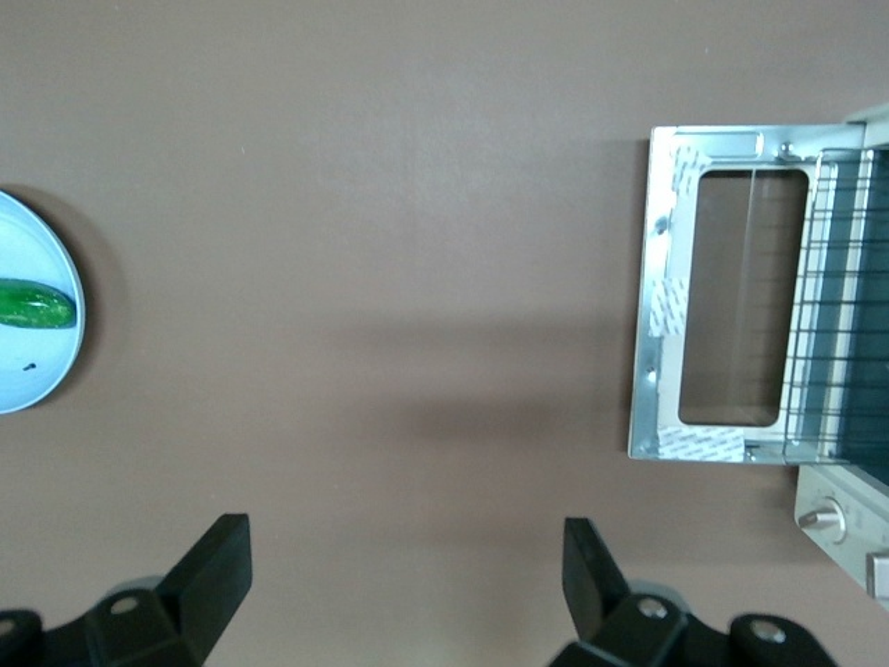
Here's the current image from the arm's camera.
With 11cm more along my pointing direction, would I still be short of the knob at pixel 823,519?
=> yes
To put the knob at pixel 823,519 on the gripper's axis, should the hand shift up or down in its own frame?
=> Move down.
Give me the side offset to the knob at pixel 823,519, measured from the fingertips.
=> 0.312m to the right, more or less.
